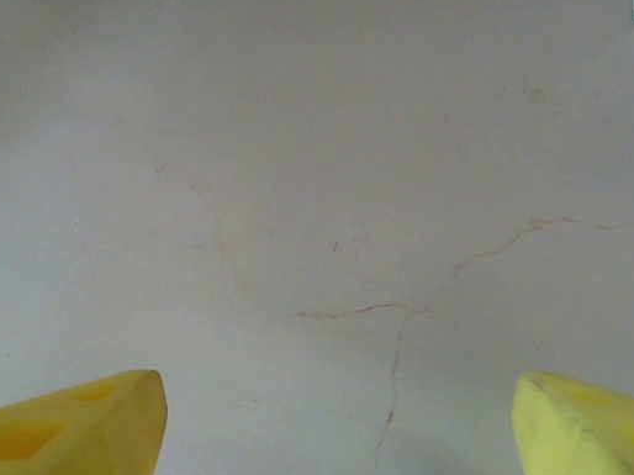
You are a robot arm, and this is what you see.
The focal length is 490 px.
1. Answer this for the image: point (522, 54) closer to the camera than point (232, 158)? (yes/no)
yes
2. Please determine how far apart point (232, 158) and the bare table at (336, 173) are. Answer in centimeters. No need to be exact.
~4 cm
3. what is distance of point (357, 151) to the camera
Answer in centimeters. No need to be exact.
~17 cm
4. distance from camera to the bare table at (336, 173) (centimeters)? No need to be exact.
~17 cm
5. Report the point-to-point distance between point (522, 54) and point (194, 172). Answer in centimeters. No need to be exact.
~12 cm
